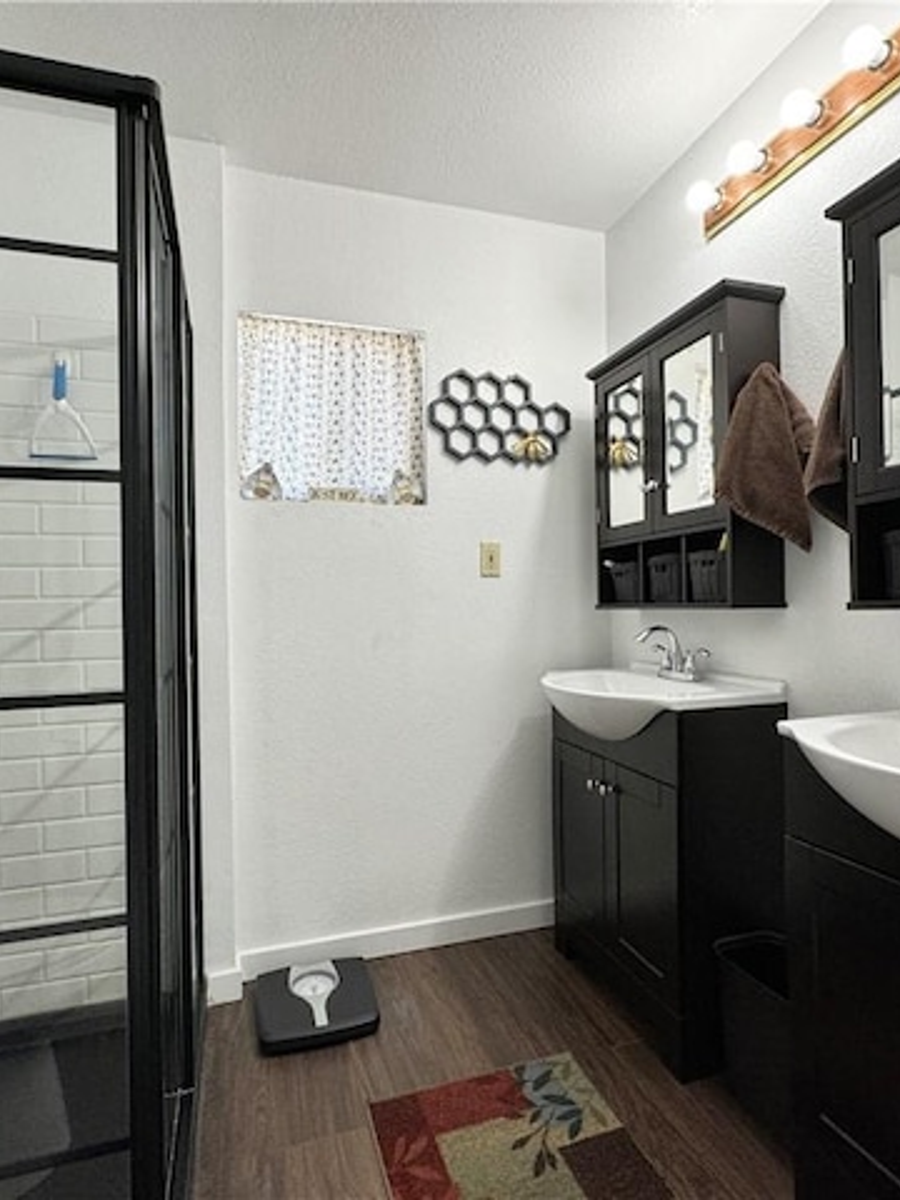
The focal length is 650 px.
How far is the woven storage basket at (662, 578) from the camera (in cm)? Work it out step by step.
Edge pixels: (664, 552), (664, 605)
True span ≈ 16.6 cm
Span in pixels = 605 - 552 = 53 px
Distance = focal length · true span / span in pixels = 650 · 16.6 / 53 = 203.6 cm
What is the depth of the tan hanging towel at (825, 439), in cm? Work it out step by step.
Edge pixels: (844, 347), (842, 529)
True span ≈ 39.5 cm
Span in pixels = √((844 - 842)² + (529 - 347)²) = 182 px
Distance = focal length · true span / span in pixels = 650 · 39.5 / 182 = 141.1 cm
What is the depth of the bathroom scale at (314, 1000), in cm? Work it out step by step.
Edge pixels: (252, 1017), (377, 994)
True span ≈ 36.2 cm
Span in pixels = √((377 - 252)² + (1017 - 994)²) = 127 px
Distance = focal length · true span / span in pixels = 650 · 36.2 / 127 = 185.3 cm
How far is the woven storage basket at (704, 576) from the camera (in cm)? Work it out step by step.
Edge pixels: (706, 549), (706, 604)
True span ≈ 15.4 cm
Span in pixels = 604 - 549 = 55 px
Distance = focal length · true span / span in pixels = 650 · 15.4 / 55 = 182.0 cm
